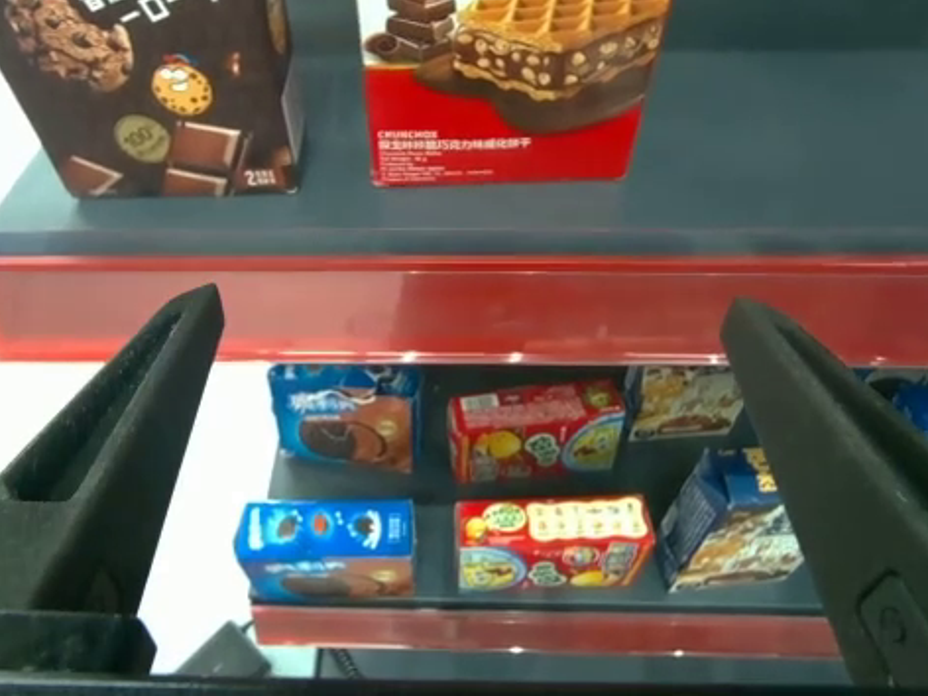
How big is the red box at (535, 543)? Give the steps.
Physical size ≈ 15.4 cm
Edge pixels: (459, 547), (653, 539)
Apparent size = √((653 - 459)² + (547 - 539)²) = 194 px
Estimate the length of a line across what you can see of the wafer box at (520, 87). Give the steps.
Physical size ≈ 10.8 cm
Edge pixels: (366, 87), (645, 87)
Apparent size = 645 - 366 = 279 px
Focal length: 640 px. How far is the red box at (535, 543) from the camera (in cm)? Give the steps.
Depth = focal length · physical size / apparent size = 640 · 15.4 / 194 = 50.8 cm
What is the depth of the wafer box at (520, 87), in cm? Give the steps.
Depth = focal length · physical size / apparent size = 640 · 10.8 / 279 = 24.8 cm
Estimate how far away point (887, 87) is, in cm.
33.0
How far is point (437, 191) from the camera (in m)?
0.279
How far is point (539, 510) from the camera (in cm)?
52.5
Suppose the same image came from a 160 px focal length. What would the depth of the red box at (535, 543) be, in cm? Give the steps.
Depth = focal length · physical size / apparent size = 160 · 15.4 / 194 = 12.7 cm
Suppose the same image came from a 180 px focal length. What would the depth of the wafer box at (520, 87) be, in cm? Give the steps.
Depth = focal length · physical size / apparent size = 180 · 10.8 / 279 = 7.0 cm
